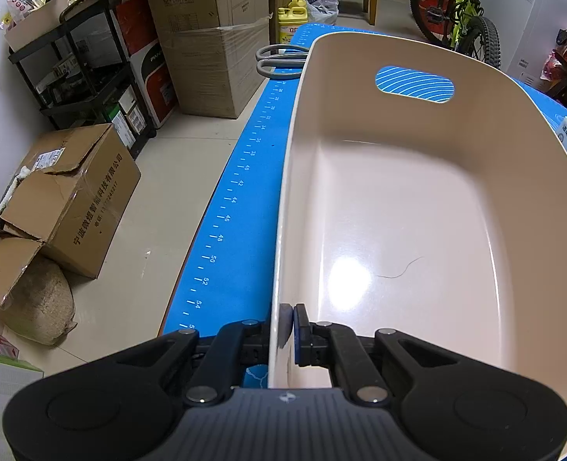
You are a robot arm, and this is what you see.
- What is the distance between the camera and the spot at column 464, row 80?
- About 21.0 centimetres from the camera.
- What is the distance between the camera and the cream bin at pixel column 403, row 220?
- About 24.2 centimetres from the camera.
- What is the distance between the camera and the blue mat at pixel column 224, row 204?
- About 25.1 centimetres from the camera.
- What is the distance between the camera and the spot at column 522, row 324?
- About 17.2 centimetres from the camera.
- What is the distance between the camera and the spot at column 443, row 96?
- About 34.2 centimetres from the camera.
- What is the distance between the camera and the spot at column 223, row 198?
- About 25.4 centimetres from the camera.
